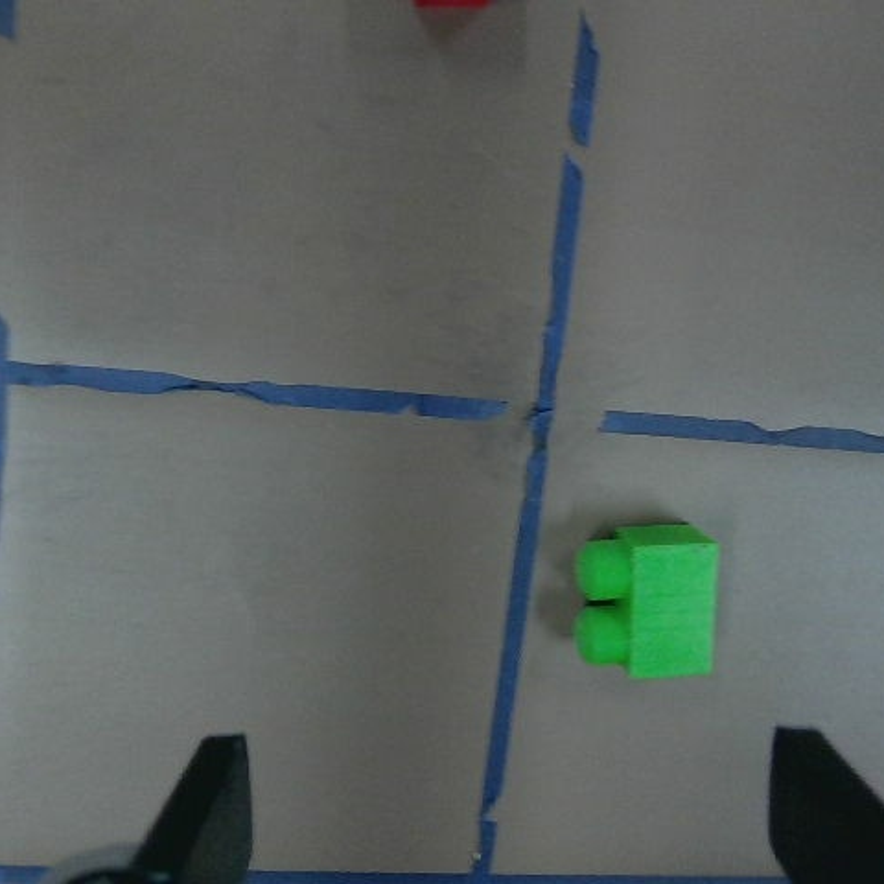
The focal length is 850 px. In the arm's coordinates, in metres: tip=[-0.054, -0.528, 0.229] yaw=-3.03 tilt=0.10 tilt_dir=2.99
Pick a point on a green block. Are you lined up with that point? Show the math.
Green block: at (649, 581)
Where the gripper would land: (419, 508)
Gap right in the image: about 0.098 m
Gap up in the image: about -0.030 m
Image right, in the arm's axes = (cos(yaw), sin(yaw)) = (cos(-3.03), sin(-3.03)) = (-0.994, -0.111)
Image up, in the arm's axes = (-sin(yaw), cos(yaw)) = (0.111, -0.994)
Move = gap right * image right + gap up * image up = 0.098 * (-0.994, -0.111) + (-0.030) * (0.111, -0.994) = (-0.101, 0.019) m
Goal = tip + move = (-0.054, -0.528) + (-0.101, 0.019) = (-0.155, -0.509) m
Length of the move = sqrt((-0.101)^2 + 0.019^2) = 0.103 m
Lined up (within 0.02 m)? 0.103 >= 0.02, so no
